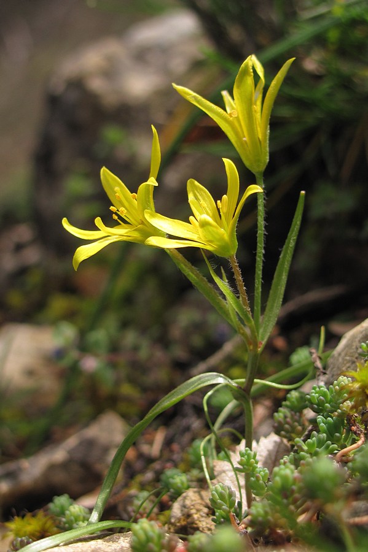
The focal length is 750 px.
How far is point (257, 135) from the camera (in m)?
0.10
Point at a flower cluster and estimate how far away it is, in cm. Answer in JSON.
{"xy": [201, 200], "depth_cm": 10.1}
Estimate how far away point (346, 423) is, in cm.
9.9
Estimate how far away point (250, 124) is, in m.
0.10
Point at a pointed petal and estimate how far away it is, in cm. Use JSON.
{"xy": [247, 106], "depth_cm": 10.3}
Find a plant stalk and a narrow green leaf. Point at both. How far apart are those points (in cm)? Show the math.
Plant stalk: pixel (259, 250), depth ≈ 10.2 cm
Narrow green leaf: pixel (281, 276), depth ≈ 10.3 cm
Gap in the image plane ≈ 0.5 cm
Depth gap = 10.3 - 10.2 = 0.1 cm
Straight-line distance = √(gap in the image plane² + depth gap²) = √(0.5² + 0.1²) = 0.5 cm
